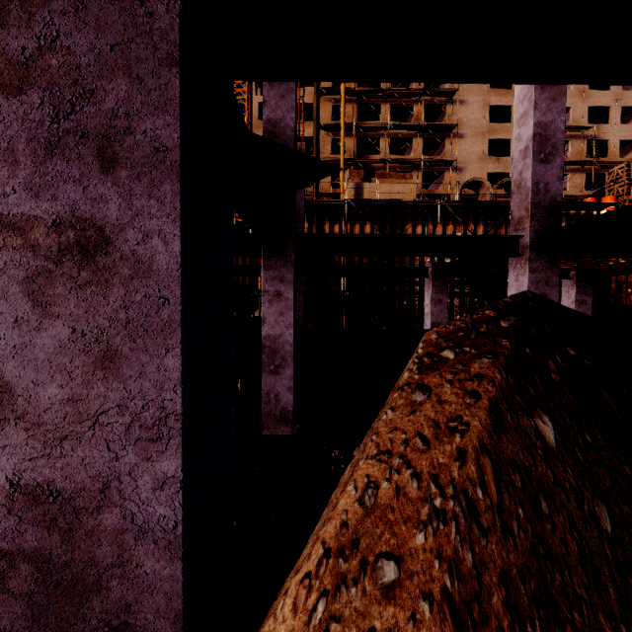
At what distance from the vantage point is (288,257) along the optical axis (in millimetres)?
5938

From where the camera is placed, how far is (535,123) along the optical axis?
5.85 meters

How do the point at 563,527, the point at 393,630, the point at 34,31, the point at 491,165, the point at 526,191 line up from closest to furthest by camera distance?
the point at 34,31 < the point at 393,630 < the point at 563,527 < the point at 526,191 < the point at 491,165

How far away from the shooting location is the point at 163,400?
0.98m

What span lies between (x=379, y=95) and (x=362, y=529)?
1802 inches

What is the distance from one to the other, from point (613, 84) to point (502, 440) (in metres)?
2.05

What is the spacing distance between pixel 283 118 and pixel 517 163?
4.67 meters

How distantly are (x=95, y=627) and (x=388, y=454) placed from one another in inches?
72.4

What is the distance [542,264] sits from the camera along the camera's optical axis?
19.5 ft

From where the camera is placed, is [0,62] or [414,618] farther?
[414,618]

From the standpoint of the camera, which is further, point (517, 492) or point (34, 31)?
point (517, 492)

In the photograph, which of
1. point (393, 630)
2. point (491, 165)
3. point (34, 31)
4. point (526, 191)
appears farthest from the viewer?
point (491, 165)

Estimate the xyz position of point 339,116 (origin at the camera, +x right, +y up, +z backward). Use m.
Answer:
(3.07, 26.46, -41.81)

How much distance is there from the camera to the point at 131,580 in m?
1.00

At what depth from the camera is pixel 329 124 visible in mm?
37062

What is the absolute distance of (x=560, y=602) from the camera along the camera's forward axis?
191cm

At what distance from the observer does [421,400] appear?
257cm

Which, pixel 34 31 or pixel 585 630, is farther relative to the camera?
pixel 585 630

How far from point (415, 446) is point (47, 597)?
6.70 feet

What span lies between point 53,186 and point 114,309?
413mm

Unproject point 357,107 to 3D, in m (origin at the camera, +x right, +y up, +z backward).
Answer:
(5.30, 26.38, -39.91)

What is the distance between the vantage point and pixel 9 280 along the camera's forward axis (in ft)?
3.18

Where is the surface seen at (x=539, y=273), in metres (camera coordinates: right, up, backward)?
(4.21, 0.81, -5.95)
